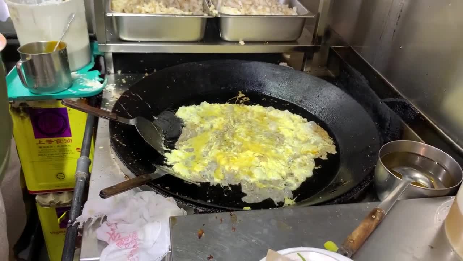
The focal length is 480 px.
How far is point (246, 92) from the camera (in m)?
1.63
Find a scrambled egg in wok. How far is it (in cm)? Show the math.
Position in the image: (249, 148)
Endpoints: (177, 142), (335, 152)
Apparent size = √((335 − 177)² + (152 − 142)²) = 158 px
True size ≈ 45.0 cm
Distance = focal length × true size / apparent size = 480 × 45.0 / 158 = 136.7 cm
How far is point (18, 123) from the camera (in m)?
1.50
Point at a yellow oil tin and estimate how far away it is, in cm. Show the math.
Position in the image: (49, 143)
Endpoints: (41, 100), (55, 191)
Apparent size = √((55 − 41)² + (191 − 100)²) = 92 px
True size ≈ 29.5 cm
Distance = focal length × true size / apparent size = 480 × 29.5 / 92 = 153.9 cm
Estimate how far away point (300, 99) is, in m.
1.59
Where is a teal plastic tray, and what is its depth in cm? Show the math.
Position in the image: (76, 90)
Endpoints: (8, 92), (106, 79)
Apparent size = √((106 − 8)² + (92 − 79)²) = 99 px
True size ≈ 30.2 cm
Distance = focal length × true size / apparent size = 480 × 30.2 / 99 = 146.4 cm
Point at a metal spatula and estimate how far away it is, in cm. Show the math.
Position in the image: (140, 124)
Endpoints: (61, 102), (179, 135)
Apparent size = √((179 − 61)² + (135 − 102)²) = 123 px
True size ≈ 34.5 cm
Distance = focal length × true size / apparent size = 480 × 34.5 / 123 = 134.6 cm
